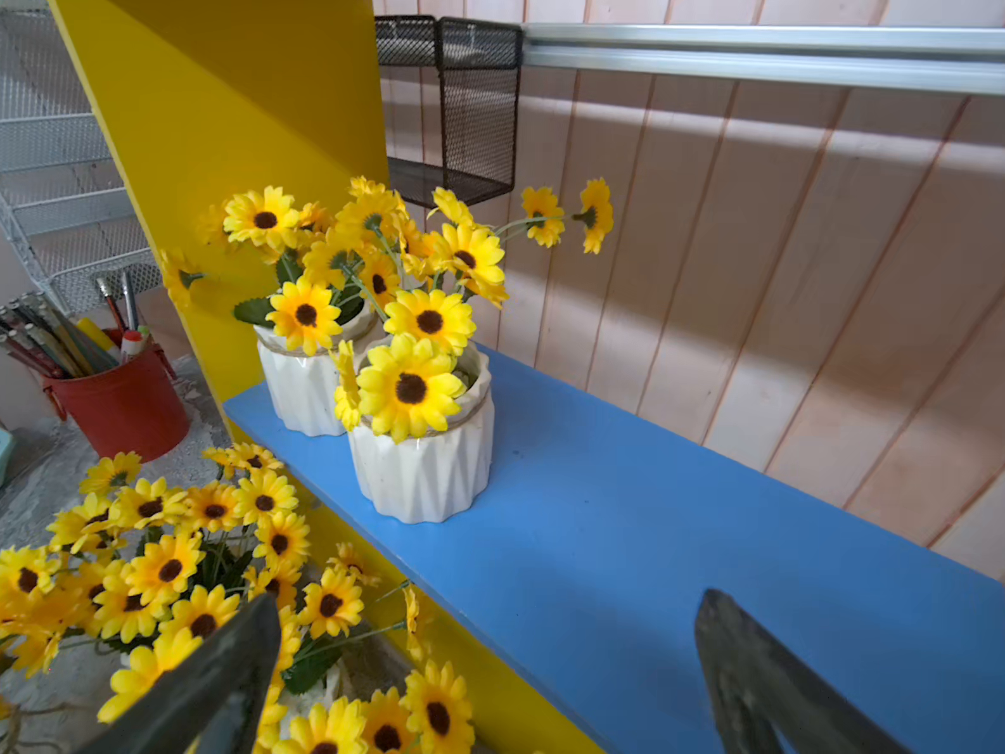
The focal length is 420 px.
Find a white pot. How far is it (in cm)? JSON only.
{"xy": [424, 479], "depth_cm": 24.1}
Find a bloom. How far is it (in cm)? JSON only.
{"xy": [411, 386], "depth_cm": 15.7}
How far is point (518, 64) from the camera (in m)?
0.398
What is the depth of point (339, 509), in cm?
27.8
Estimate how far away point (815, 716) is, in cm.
6.2
